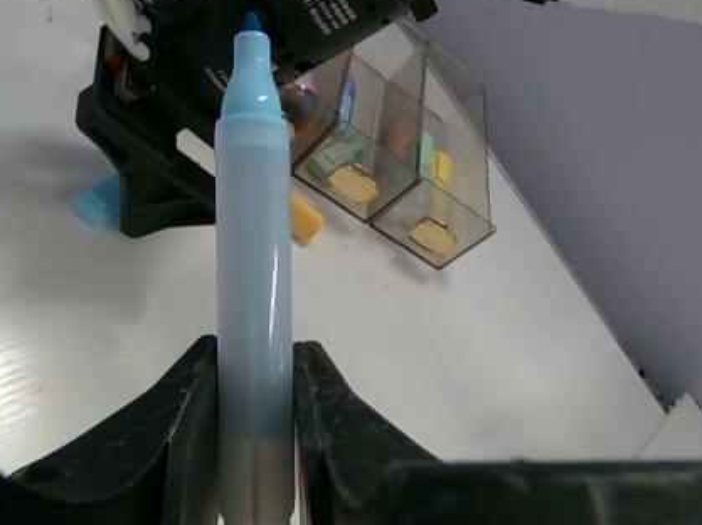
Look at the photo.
**how far is the surface at column 650, row 100 from the surface at column 47, row 83 in real life
Answer in meters.**
0.59

**how far is the surface at column 598, row 15 from the surface at column 132, row 153 in real life
Answer in meters.**
0.59

**how far is the surface at column 495, row 423 from the surface at column 219, row 27 in real life
Answer in meters.**
0.36

**What depth does the camera see the surface at column 495, row 423 at in meters?**
0.52

